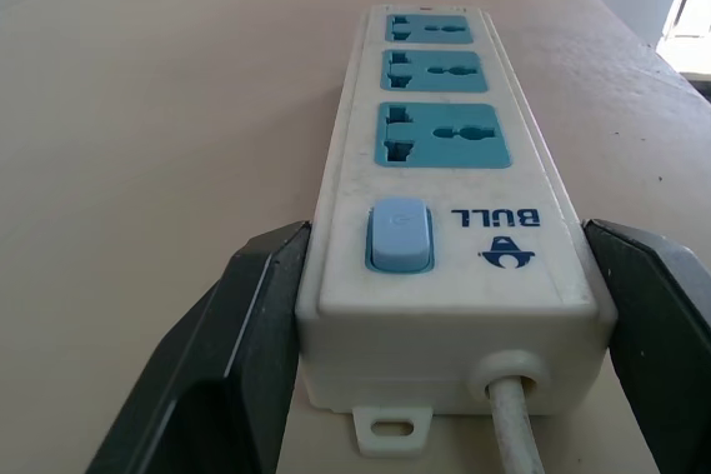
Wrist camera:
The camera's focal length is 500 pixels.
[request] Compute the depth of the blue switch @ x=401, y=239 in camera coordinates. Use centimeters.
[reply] 9.0 centimeters
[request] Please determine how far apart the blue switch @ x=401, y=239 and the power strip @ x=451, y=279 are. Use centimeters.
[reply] 1.2 centimeters
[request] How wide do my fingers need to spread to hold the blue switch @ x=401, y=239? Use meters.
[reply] 0.011 meters
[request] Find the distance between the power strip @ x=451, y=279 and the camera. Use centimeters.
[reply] 8.6 centimeters
